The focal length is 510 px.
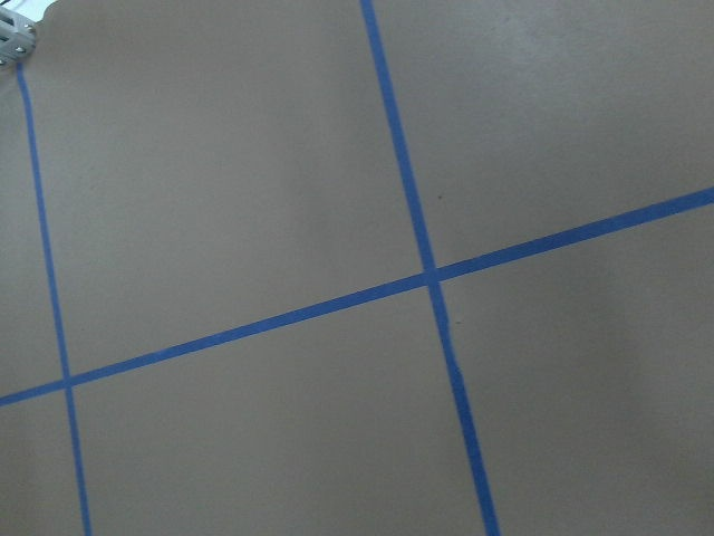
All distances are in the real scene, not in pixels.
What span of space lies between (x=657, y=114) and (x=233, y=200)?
0.338 metres

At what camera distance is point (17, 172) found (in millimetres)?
574

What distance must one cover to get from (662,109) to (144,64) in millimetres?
461

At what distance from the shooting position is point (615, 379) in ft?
1.130

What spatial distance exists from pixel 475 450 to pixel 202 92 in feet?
1.294

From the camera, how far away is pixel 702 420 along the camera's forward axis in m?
0.324

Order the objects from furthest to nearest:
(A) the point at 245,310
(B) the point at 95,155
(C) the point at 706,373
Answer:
(B) the point at 95,155, (A) the point at 245,310, (C) the point at 706,373

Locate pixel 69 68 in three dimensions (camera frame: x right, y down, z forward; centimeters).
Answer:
(-31.0, -21.3, 55.3)

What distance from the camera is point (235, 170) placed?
0.466 meters

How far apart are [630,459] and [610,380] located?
52 millimetres

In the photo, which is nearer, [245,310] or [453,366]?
[453,366]

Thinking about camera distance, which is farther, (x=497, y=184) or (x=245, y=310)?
(x=245, y=310)

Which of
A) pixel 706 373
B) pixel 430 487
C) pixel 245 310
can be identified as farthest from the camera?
pixel 245 310

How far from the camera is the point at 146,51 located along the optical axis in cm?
51.4

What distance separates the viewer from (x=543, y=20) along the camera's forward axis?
37.4cm

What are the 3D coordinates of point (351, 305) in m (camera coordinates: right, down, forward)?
(-0.004, 0.032, 0.418)

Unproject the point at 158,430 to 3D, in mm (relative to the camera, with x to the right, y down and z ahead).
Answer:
(-186, 154, 482)

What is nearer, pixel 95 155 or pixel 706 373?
pixel 706 373

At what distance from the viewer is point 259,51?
18.28 inches

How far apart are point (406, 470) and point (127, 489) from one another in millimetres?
281

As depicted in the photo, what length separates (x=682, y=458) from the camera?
0.327 metres

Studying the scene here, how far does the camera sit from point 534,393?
0.362 m

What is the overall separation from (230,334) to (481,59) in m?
0.308
